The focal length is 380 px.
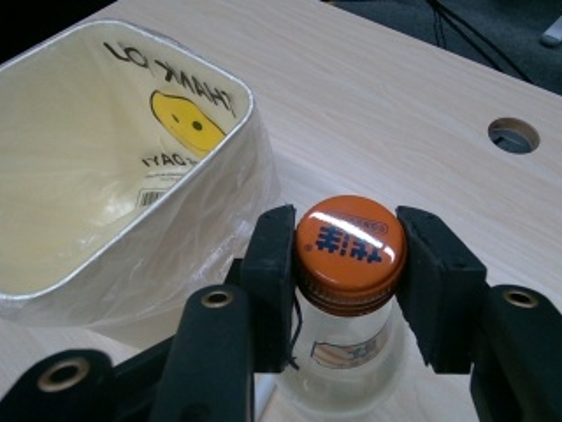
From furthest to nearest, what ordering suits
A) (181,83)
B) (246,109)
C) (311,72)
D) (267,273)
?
(311,72) → (181,83) → (246,109) → (267,273)

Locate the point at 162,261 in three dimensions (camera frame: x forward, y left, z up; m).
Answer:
(0.201, 0.060, -0.026)

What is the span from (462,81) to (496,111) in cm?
5.3

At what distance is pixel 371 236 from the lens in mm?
89

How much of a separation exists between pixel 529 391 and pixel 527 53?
1650 millimetres

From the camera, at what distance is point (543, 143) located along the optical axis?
1.151 ft

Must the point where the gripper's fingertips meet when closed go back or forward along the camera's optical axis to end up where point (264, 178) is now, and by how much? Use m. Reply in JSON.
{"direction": "forward", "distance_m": 0.125}

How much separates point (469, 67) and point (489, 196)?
17.9 centimetres

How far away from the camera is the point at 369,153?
0.365 metres

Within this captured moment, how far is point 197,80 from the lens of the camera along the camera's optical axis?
24.8 cm

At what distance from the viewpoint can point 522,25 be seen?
1.403m

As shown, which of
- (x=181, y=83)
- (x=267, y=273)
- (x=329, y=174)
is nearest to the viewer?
(x=267, y=273)

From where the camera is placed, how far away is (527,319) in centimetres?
6.0

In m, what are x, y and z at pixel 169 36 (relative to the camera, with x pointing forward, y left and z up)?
(0.501, 0.142, 0.225)

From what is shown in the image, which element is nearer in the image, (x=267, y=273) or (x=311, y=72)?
(x=267, y=273)

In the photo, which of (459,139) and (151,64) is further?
(459,139)

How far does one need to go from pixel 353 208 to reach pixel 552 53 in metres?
1.654

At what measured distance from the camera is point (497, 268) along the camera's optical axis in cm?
29.0

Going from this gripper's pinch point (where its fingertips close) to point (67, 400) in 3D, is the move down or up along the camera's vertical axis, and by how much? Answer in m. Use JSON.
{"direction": "down", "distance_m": 0.019}

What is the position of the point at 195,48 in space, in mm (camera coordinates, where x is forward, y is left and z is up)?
(481, 104, 201)

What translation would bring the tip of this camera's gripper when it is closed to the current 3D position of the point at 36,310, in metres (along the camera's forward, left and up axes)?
(0.054, 0.119, -0.035)

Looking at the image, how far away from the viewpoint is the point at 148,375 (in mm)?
66

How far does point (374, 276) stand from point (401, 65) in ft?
1.342

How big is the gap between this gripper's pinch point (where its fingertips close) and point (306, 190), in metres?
0.240

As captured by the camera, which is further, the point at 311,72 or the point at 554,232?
the point at 311,72

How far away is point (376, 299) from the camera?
0.278 feet

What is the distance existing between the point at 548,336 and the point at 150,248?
0.552ft
